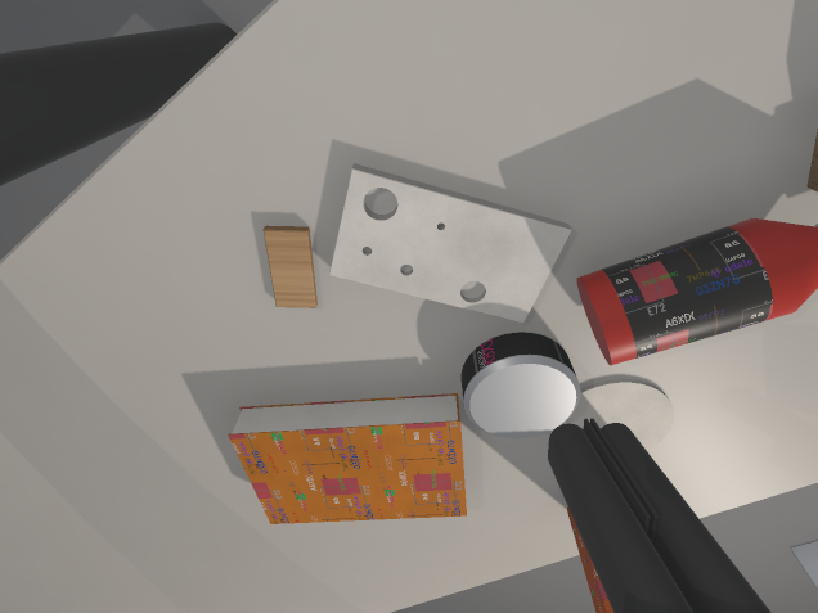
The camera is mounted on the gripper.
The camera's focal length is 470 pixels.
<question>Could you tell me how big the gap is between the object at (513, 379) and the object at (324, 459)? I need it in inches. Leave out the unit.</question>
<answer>0.3</answer>
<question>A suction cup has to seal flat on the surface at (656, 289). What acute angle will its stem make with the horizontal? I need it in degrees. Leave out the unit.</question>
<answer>38</answer>
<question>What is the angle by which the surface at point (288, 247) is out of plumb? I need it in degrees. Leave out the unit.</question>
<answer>90</answer>
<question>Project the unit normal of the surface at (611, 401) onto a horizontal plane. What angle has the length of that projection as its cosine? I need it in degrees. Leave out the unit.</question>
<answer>90</answer>
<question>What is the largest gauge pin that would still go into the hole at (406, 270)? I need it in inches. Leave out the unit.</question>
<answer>0.3</answer>
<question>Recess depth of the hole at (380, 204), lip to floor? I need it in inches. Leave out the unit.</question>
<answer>0.4</answer>
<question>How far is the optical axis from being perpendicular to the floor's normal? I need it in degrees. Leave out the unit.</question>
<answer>56</answer>
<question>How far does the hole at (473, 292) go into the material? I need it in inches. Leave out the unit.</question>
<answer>0.2</answer>
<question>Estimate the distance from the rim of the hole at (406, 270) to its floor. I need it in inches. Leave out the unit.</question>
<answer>0.2</answer>
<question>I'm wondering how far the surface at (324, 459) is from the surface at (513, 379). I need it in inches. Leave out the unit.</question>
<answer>6.8</answer>
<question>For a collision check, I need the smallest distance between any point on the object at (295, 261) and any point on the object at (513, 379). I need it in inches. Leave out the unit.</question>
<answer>4.7</answer>
